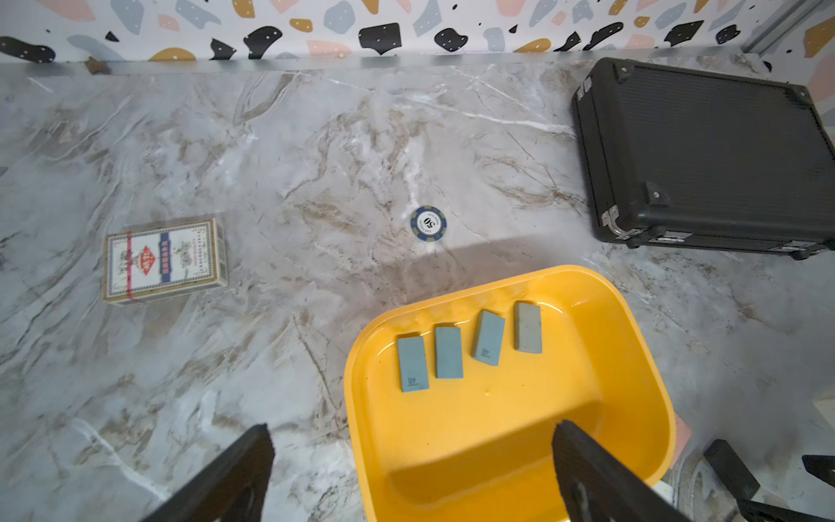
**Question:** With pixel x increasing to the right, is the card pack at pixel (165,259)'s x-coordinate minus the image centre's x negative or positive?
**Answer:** negative

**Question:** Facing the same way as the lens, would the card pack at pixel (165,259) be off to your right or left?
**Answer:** left

